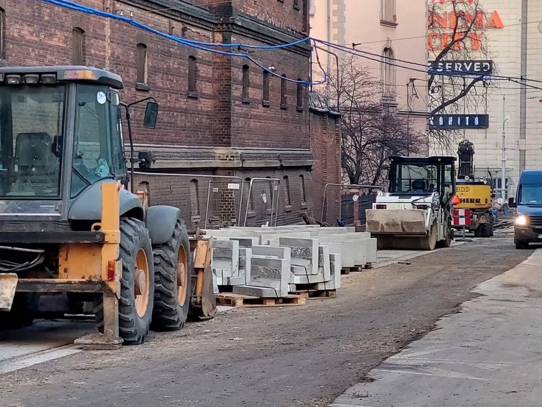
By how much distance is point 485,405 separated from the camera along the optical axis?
9.49 meters

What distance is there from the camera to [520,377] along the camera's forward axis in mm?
11021

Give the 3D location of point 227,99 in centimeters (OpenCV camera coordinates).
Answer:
(-117, -282, 3198)

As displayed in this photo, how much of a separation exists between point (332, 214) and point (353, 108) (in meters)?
7.33

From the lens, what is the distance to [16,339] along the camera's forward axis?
1368 cm

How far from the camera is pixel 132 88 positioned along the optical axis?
26657 millimetres

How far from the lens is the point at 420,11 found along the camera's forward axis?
64.5m

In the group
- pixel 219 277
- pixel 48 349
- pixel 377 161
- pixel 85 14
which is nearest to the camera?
pixel 48 349

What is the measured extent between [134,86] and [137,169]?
427 cm

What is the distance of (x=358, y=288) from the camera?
2214cm

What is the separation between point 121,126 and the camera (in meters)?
14.1

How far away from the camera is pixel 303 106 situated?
132 ft

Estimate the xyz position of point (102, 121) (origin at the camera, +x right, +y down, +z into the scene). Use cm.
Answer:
(-195, -95, 1361)

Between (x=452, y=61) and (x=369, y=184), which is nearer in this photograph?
(x=369, y=184)

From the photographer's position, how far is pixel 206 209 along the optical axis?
1193 inches

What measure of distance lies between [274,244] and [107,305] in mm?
7430

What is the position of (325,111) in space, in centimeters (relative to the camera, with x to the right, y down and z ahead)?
(199, -333, 4300)

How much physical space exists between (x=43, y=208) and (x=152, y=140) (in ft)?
47.6

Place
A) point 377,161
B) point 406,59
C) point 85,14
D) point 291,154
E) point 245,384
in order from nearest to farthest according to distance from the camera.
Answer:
point 245,384
point 85,14
point 291,154
point 377,161
point 406,59

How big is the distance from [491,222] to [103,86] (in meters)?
37.1

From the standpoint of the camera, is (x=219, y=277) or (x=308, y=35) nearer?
(x=219, y=277)

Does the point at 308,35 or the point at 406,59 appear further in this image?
the point at 406,59

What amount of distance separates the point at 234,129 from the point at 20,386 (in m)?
22.5
